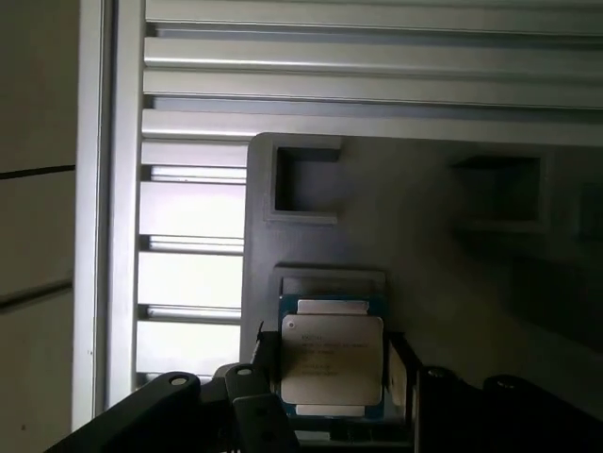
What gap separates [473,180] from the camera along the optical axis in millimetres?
200

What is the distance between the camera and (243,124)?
20.7 centimetres

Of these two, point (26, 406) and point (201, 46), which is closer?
point (201, 46)

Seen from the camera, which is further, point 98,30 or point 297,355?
point 98,30

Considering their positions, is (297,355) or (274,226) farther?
(274,226)

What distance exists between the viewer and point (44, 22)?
3.384 ft

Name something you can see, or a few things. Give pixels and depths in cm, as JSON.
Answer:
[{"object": "cpu", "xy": [332, 363], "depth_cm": 15.4}]

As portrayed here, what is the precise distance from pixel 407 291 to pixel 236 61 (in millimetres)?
158

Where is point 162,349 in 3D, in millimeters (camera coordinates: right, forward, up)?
(-80, 212, -68)

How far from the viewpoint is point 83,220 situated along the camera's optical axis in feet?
0.683

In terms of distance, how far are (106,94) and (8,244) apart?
1122 millimetres

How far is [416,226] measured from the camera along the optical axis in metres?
0.201

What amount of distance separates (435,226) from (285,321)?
10.0 centimetres

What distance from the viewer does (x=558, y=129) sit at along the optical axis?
0.667ft

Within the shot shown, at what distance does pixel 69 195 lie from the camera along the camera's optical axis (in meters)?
1.046

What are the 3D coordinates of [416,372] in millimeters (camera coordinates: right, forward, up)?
(38, 121, -46)

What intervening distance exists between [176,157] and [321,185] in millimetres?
83

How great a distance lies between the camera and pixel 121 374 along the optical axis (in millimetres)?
213
